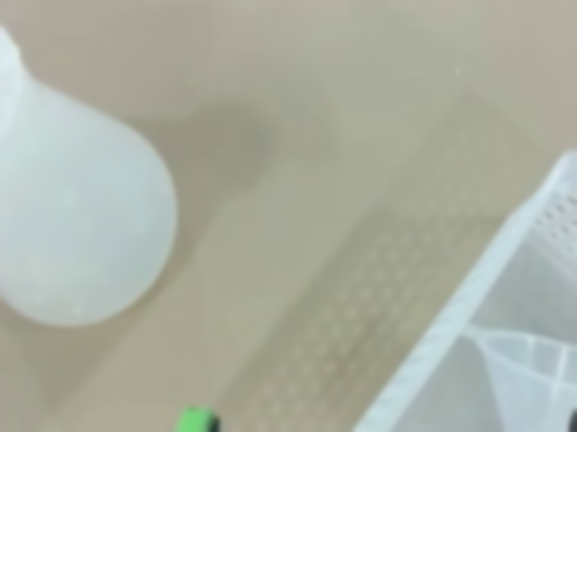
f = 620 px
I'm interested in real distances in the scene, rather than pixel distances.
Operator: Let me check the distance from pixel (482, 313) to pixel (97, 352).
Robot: 199 mm
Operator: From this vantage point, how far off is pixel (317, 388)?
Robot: 296 mm
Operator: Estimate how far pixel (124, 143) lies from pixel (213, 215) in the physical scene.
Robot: 70 mm
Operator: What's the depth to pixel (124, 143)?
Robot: 260 mm
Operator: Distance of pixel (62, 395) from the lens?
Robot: 288 mm
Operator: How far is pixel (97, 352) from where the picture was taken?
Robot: 294 mm
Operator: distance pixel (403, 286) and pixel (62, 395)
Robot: 184 mm
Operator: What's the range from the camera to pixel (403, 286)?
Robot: 310 mm
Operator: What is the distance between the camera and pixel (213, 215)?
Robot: 313 mm
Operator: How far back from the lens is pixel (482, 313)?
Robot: 309 mm
